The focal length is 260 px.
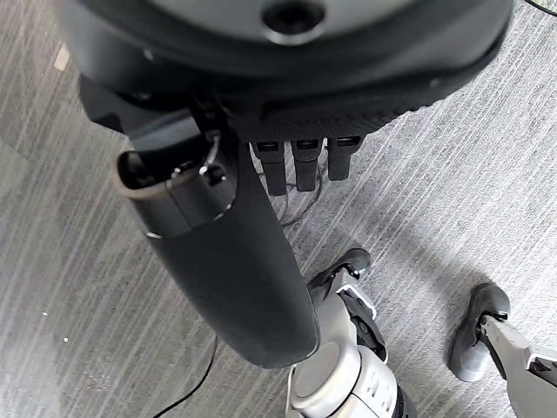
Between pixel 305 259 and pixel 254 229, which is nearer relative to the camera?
pixel 254 229

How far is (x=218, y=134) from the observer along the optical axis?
0.209 feet

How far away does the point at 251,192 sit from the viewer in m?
0.075

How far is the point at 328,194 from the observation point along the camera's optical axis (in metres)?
0.570

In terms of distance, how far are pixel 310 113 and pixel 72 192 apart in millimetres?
849

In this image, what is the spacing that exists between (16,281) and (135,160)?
103.8 centimetres

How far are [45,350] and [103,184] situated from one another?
537 millimetres

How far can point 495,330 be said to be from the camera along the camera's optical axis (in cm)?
45.6

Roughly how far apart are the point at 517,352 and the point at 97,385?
97.2cm

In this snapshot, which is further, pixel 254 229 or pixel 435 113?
pixel 435 113

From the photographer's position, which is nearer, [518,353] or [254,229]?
[254,229]

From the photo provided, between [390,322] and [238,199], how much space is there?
1.951ft

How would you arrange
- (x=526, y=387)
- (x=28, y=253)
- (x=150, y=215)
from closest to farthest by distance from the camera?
(x=150, y=215) < (x=526, y=387) < (x=28, y=253)

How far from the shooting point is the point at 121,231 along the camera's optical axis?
68.3 centimetres

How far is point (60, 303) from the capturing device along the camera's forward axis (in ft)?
2.437

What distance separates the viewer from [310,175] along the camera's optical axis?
15.5 centimetres

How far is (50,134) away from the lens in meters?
0.706

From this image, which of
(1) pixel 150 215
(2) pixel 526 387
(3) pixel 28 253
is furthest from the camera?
(3) pixel 28 253

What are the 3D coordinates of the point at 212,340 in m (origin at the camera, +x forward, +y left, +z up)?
(0.651, 0.158, -0.303)

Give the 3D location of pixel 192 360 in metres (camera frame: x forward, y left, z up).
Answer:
(0.669, 0.213, -0.362)

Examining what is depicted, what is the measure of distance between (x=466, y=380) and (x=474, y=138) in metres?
0.478

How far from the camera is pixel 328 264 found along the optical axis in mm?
581

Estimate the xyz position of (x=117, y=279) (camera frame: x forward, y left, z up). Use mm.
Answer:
(698, 421, -163)
